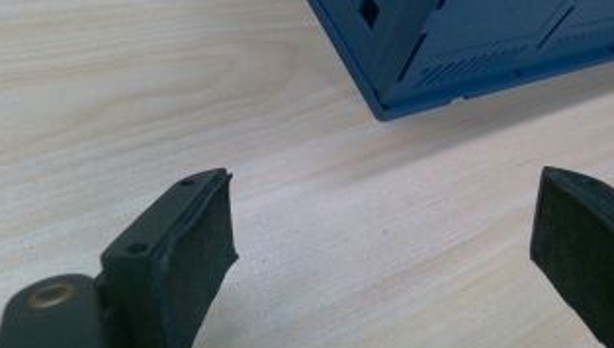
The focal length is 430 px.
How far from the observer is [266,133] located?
167 millimetres

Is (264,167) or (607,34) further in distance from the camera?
(607,34)

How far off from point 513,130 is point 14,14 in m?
0.22

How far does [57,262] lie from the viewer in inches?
5.19

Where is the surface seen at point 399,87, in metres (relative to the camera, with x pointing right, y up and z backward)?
(0.038, 0.035, -0.168)

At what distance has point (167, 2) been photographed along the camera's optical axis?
0.622 feet

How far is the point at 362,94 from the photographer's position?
0.607ft

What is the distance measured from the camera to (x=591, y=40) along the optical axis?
213 millimetres

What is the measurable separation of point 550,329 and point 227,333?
0.377ft

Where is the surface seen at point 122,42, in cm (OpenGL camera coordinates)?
(-7.4, 5.3, -17.5)

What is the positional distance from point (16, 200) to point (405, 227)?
12.9cm

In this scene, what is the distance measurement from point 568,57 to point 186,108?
200 mm

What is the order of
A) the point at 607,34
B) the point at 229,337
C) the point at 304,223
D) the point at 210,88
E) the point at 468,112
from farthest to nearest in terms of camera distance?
the point at 607,34, the point at 468,112, the point at 210,88, the point at 304,223, the point at 229,337

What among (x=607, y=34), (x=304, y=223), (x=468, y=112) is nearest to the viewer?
(x=304, y=223)

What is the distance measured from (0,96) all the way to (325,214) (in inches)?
4.71

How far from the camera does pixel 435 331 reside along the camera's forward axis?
0.14m

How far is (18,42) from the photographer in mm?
166

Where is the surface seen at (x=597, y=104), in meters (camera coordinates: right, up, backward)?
(0.158, 0.038, -0.217)

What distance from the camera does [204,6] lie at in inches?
7.58

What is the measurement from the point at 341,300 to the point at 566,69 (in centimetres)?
18.1

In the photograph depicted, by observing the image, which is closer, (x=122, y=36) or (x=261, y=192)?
(x=261, y=192)

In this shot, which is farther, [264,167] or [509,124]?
[509,124]

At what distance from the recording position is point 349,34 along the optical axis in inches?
7.28
